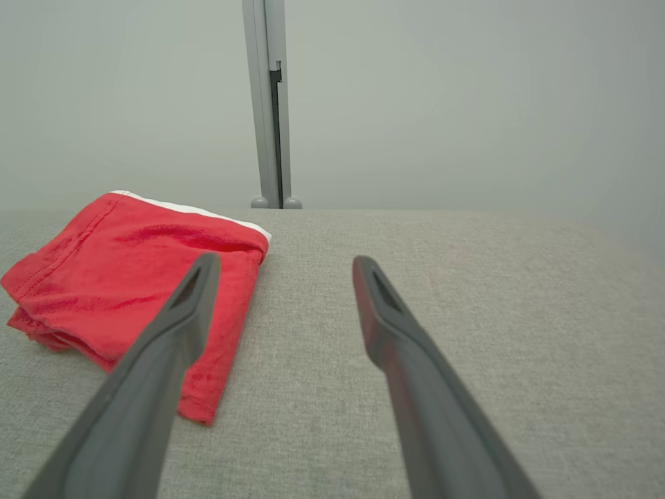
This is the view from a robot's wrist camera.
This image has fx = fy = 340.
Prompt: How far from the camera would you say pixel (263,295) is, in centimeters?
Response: Pixel (263,295) sits about 26.7 centimeters away.

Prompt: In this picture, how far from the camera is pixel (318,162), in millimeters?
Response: Somewhere near 657 millimeters.

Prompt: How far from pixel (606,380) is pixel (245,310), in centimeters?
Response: I get 23.2 centimeters.

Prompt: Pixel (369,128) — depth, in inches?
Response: Its depth is about 24.4 inches.

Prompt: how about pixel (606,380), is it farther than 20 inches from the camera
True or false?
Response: False

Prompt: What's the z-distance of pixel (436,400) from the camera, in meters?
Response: Close to 0.068 meters.

